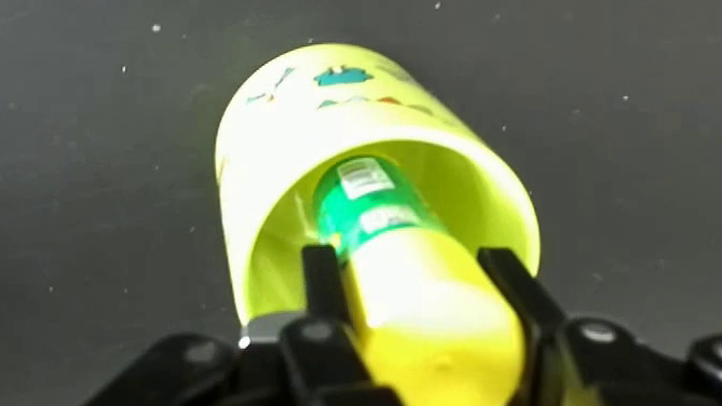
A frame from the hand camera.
Looking at this photo, would you say the point at (513, 89) is nearer to the camera than the point at (519, 238)? Yes or no?

No.

How far off is the point at (600, 272) from whoever took this picture? Roughly is fine.

0.36 metres.

Length of the straight line joining the point at (440, 325) and the point at (511, 113)? Roughly is fine.

0.19 metres.

Need to know how much deeper the point at (345, 12) is than the point at (440, 325). Roughly is fine.

0.14 metres.

i need the depth for the point at (713, 39)
Roughly is fine.

0.32 metres.

I'd like the distance from the camera to the point at (511, 113). Roughly is fine.

0.32 metres.

